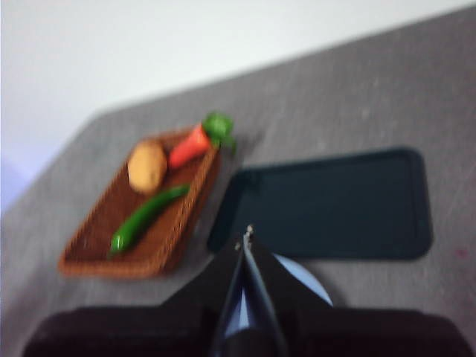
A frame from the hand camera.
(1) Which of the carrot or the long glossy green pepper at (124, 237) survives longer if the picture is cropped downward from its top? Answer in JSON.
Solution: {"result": "the long glossy green pepper"}
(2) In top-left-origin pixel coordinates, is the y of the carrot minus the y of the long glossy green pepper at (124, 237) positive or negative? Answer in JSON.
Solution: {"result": "negative"}
